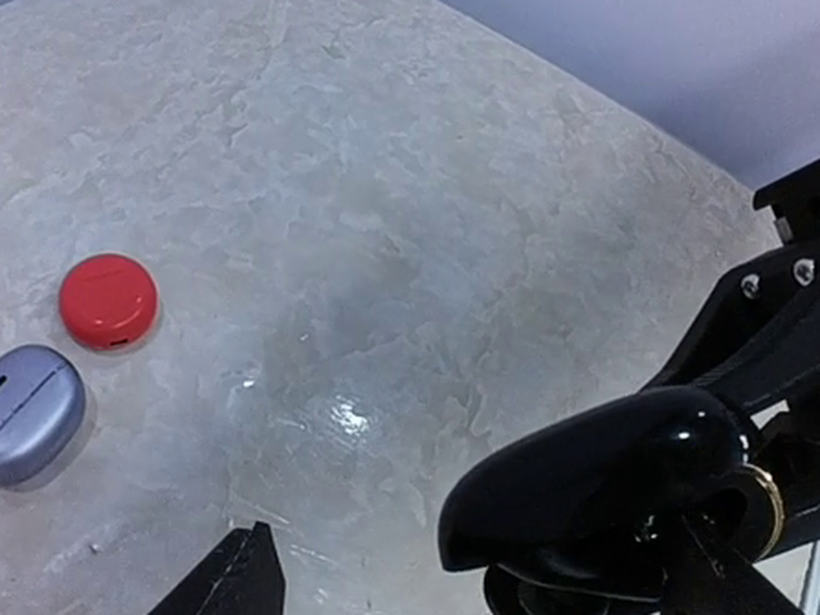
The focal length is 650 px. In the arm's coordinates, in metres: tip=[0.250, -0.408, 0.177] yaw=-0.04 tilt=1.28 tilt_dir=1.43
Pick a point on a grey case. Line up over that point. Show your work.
Grey case: at (22, 410)
Spot straight below the gripper: (467, 558)
Error right in the picture: about -0.139 m
Error up in the picture: about 0.075 m
Picture right, in the arm's axes = (cos(yaw), sin(yaw)) = (cos(-0.04), sin(-0.04)) = (0.999, -0.040)
Picture up, in the arm's axes = (-sin(yaw), cos(yaw)) = (0.040, 0.999)
Move = error right * picture right + error up * picture up = -0.139 * (0.999, -0.040) + 0.075 * (0.040, 0.999) = (-0.136, 0.080) m
Goal = tip + move = (0.250, -0.408) + (-0.136, 0.080) = (0.114, -0.328) m
Distance to move = sqrt((-0.136)^2 + 0.080^2) = 0.158 m
Lined up before the move (within 0.02 m)? 0.158 >= 0.02, so no
